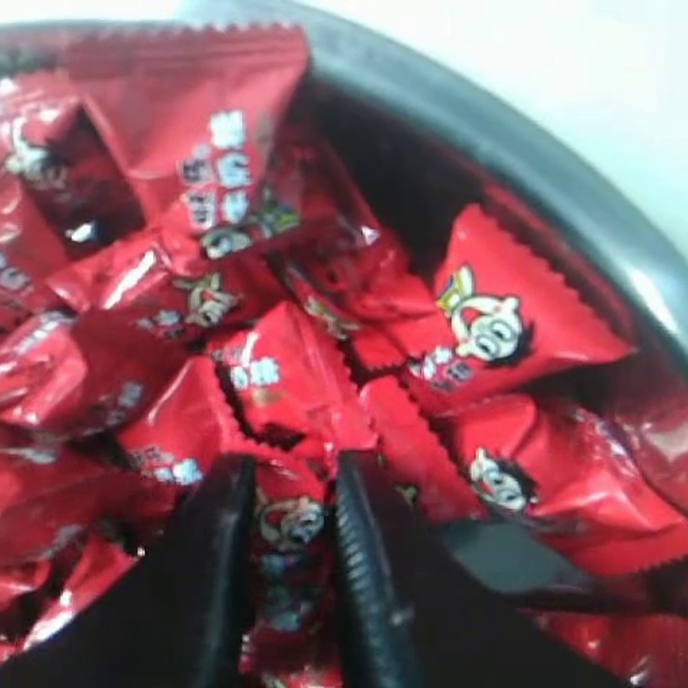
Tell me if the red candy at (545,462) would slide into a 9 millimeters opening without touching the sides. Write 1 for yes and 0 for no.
0
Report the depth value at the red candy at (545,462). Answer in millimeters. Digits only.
113
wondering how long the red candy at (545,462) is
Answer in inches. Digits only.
1.5
